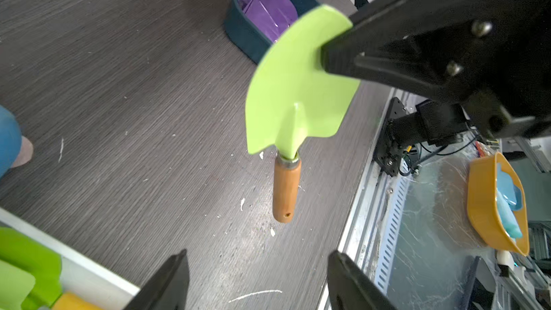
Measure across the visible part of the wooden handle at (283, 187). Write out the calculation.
Real size ≈ 2.0 cm
Edge pixels: (273, 187), (298, 189)
Apparent size = √((298 − 273)² + (189 − 187)²) = 25 px
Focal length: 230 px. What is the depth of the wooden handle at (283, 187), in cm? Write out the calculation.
Distance from the camera = focal length × real size ÷ apparent size = 230 × 2.0 ÷ 25 = 18.4 cm
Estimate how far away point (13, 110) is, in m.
0.225
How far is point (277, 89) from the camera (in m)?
0.123
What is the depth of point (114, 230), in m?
0.239
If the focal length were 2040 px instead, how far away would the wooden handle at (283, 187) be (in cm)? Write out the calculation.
Distance from the camera = focal length × real size ÷ apparent size = 2040 × 2.0 ÷ 25 = 163.2 cm
